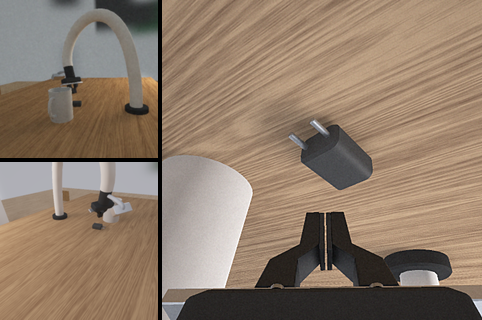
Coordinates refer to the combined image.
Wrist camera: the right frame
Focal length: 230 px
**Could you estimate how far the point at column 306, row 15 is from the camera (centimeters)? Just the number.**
10.9

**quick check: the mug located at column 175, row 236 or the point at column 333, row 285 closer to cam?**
mug located at column 175, row 236

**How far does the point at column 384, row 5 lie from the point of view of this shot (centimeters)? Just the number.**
10.5

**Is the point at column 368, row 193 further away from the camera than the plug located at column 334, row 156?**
Yep

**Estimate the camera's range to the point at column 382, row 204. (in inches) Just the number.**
9.1

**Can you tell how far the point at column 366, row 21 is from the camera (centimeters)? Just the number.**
11.0

